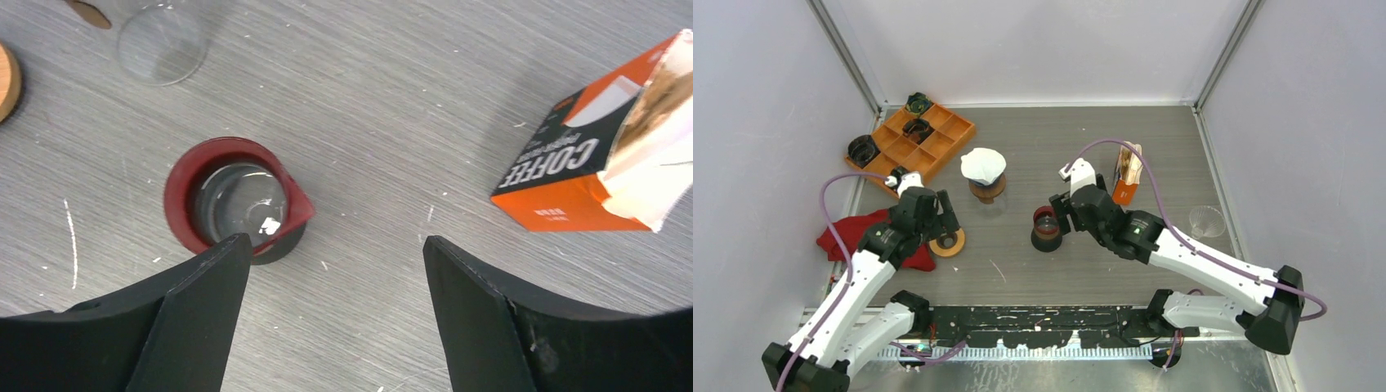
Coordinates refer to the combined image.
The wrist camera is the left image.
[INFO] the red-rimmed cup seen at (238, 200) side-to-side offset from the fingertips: left 9 centimetres
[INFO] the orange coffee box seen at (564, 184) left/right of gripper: right
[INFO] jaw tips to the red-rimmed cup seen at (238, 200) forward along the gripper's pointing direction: 13 centimetres
